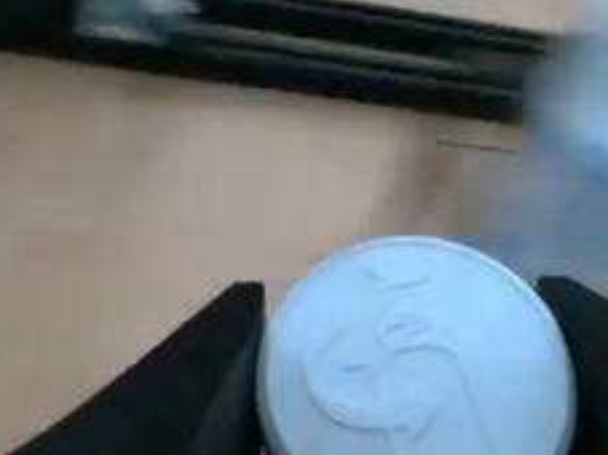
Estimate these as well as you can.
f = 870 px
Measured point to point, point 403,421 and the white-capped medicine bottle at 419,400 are 3mm apart.
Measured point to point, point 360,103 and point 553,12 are 182mm apart.
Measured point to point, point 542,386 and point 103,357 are 282mm apart.
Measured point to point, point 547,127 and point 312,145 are 268mm apart.
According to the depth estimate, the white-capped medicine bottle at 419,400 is 88mm from the camera.
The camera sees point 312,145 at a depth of 455mm.
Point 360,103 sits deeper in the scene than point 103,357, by 137mm.
